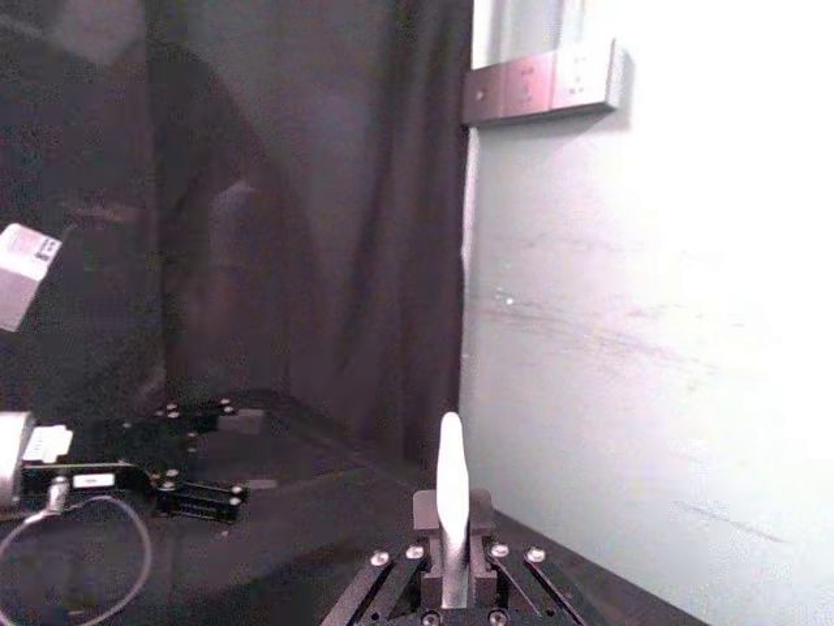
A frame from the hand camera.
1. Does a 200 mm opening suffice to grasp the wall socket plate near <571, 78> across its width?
yes
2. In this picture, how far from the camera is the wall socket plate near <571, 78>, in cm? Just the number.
73.5
